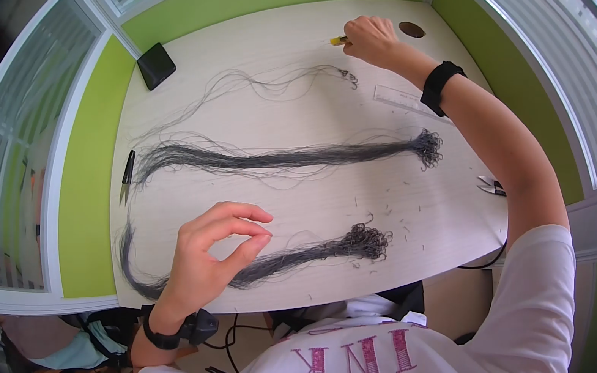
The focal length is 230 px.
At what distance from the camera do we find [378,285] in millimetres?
276

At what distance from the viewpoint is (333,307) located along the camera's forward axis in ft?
1.287

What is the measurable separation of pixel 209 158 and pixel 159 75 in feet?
0.905

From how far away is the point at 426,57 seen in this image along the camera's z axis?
213mm

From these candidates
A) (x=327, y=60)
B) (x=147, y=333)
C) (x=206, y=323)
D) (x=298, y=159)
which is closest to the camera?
(x=147, y=333)

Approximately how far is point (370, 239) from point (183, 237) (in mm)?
220

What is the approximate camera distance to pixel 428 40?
36.7 centimetres

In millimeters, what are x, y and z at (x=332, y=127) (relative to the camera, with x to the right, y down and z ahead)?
(50, -88, 338)

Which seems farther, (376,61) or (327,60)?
(327,60)

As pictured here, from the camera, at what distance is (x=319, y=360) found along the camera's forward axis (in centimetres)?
20.2

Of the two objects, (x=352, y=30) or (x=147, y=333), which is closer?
(x=147, y=333)

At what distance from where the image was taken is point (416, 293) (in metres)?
0.451

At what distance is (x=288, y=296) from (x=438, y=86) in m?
0.313

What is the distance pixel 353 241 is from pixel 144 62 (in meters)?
0.617

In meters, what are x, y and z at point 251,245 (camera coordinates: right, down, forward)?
(-0.042, 0.052, 0.200)

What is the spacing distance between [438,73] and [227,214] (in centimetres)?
27.0

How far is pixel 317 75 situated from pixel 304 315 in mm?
434

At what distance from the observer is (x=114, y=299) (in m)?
0.295

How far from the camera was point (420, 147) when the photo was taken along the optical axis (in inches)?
12.21

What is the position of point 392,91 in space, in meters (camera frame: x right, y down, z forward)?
(0.156, -0.157, 0.342)

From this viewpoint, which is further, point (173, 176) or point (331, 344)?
point (173, 176)

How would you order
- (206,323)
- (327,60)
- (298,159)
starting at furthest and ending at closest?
(327,60)
(298,159)
(206,323)

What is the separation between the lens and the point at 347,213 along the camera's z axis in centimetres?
30.3
